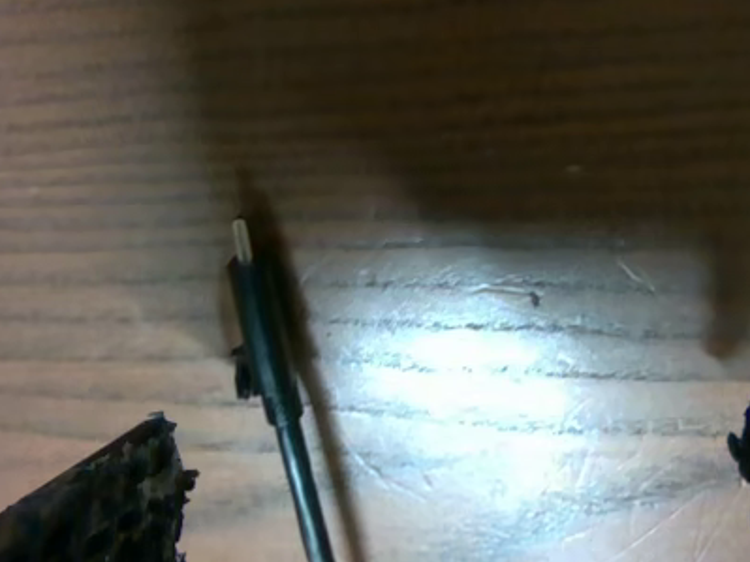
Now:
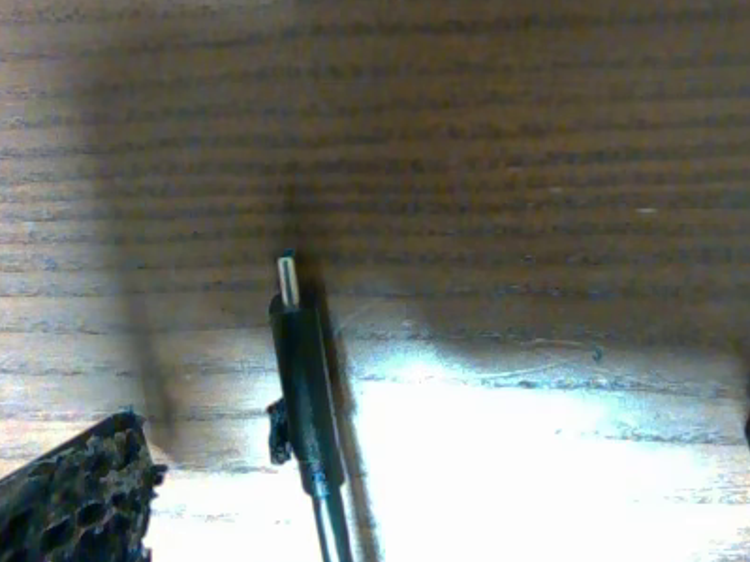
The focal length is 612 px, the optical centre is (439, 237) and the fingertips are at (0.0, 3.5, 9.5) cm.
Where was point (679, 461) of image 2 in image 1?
[615, 396]
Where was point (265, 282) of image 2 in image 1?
[227, 240]
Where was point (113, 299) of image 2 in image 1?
[107, 255]
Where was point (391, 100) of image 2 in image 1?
[336, 76]
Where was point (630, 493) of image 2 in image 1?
[571, 425]
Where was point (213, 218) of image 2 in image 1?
[182, 183]
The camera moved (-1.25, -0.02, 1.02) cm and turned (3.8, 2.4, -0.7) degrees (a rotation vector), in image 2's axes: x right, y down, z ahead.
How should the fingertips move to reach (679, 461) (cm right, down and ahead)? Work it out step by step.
Match in image 1: (615, 396)
Lens distortion: small
Corrected for the turn = (615, 396) rotated by (-3.8, -2.4, 0.7) degrees = (589, 440)
Disparity in x = 589 - 679 = -90 px
Pixels from centre = 589 - 439 = 150 px
Depth = (focal length · move right - pixels from centre · move ahead) / disparity = (612 · (-1.25) - 150 · 1.02) / (-90) = (-765 - 153) / (-90) = -918 / (-90) = 10.2 cm
Right of the camera = (x - centre x) · depth / focal length = (679 - 439) · 10.2 / 612 = 4.0 cm
Down from the camera = (y - centre y) · depth / focal length = (461 - 237) · 10.2 / 612 = 3.7 cm
Offset = (right, down, depth) - fingertips = (4.0, 3.7, 10.2) - (0.0, 3.5, 9.5) = (4.0, 0.2, 0.7) cm
Would closing now pinch that exact spot? maybe
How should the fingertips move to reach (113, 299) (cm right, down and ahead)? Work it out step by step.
Match in image 1: (107, 255)
Lens distortion: small
Corrected for the turn = (107, 255) rotated by (-3.8, -2.4, 0.7) degrees = (71, 292)
Disparity in x = 71 - 113 = -42 px
Pixels from centre = 71 - 439 = -368 px
Depth = (focal length · move right - pixels from centre · move ahead) / disparity = (612 · (-1.25) - (-368) · 1.02) / (-42) = (-765 - (-375.36)) / (-42) = -389.64 / (-42) = 9.3 cm
Right of the camera = (x - centre x) · depth / focal length = (113 - 439) · 9.3 / 612 = -5.0 cm
Down from the camera = (y - centre y) · depth / focal length = (299 - 237) · 9.3 / 612 = 0.9 cm
Offset = (right, down, depth) - fingertips = (-5.0, 0.9, 9.3) - (0.0, 3.5, 9.5) = (-5.0, -2.6, -0.2) cm
Would closing now pinch that exact spot? no
